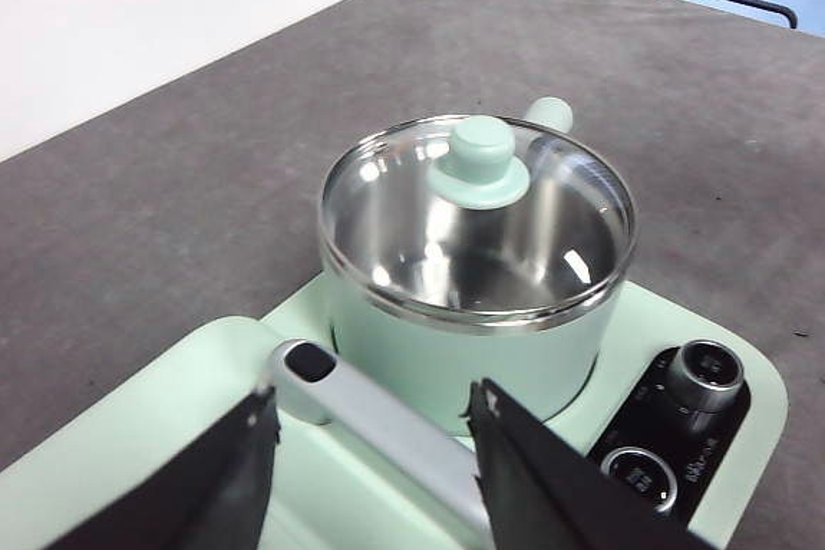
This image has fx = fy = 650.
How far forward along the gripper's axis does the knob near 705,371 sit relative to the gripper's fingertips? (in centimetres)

18.9 cm.

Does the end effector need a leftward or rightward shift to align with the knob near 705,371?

Right.

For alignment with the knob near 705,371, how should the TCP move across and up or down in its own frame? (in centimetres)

Right: 16.8 cm, then down: 10.8 cm.

